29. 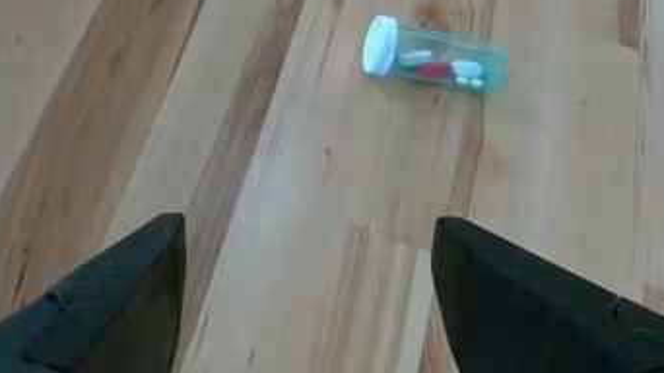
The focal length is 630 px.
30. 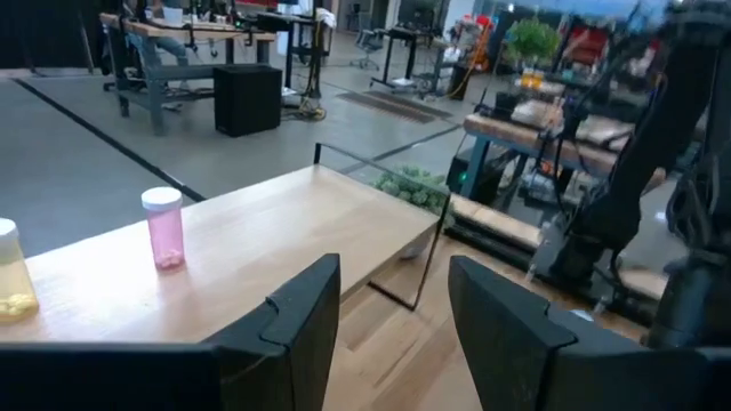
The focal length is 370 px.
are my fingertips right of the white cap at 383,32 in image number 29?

No

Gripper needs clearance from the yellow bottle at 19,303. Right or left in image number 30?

Right

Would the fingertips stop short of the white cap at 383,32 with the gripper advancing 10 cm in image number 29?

Yes

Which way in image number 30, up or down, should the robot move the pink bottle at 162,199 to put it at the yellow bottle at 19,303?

Down

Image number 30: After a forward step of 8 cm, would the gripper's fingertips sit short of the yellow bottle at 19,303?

Yes

